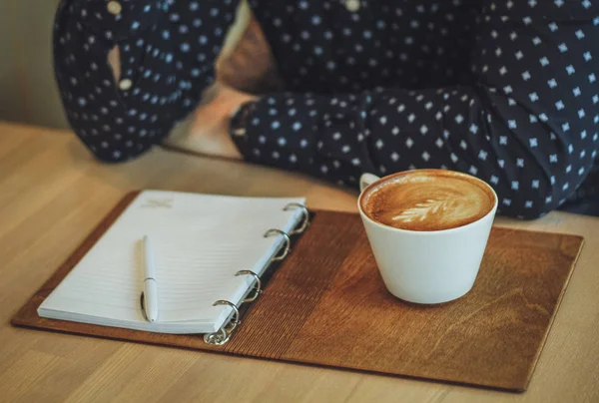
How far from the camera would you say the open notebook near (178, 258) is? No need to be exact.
39 in

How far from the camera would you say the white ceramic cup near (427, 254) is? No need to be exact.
34 in

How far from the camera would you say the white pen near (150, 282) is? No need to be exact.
37 in

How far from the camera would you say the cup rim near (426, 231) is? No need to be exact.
34 in

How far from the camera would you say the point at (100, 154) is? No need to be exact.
46 in

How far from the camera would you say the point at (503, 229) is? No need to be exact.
39 in

